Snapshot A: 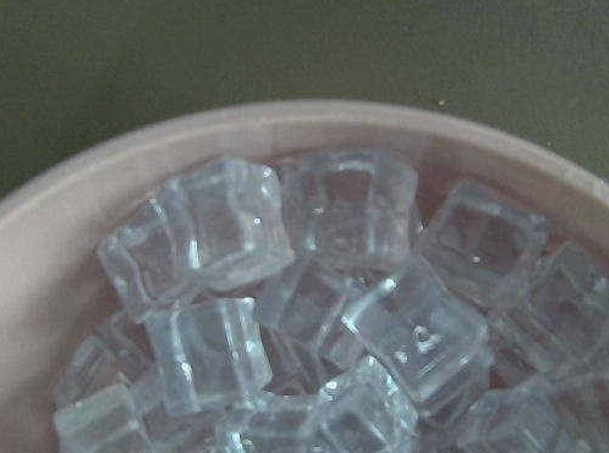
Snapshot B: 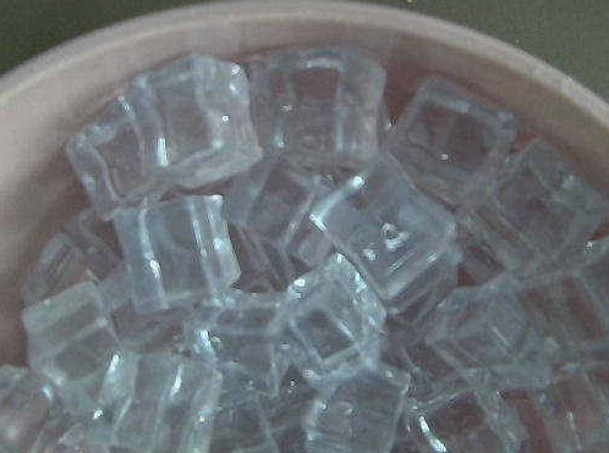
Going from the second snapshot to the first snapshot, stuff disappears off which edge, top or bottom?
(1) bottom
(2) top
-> 1
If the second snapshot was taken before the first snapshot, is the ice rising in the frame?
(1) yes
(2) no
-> 2
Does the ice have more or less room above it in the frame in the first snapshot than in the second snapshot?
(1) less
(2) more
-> 2
